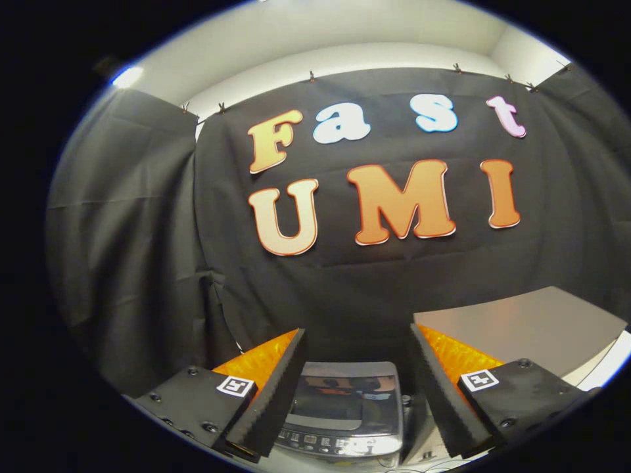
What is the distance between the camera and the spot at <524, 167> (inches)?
20.4
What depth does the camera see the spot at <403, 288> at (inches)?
28.7
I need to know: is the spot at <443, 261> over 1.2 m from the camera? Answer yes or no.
no
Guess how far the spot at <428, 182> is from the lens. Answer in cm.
67.3
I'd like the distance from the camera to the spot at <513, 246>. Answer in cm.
57.0
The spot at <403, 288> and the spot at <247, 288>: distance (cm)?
70.3
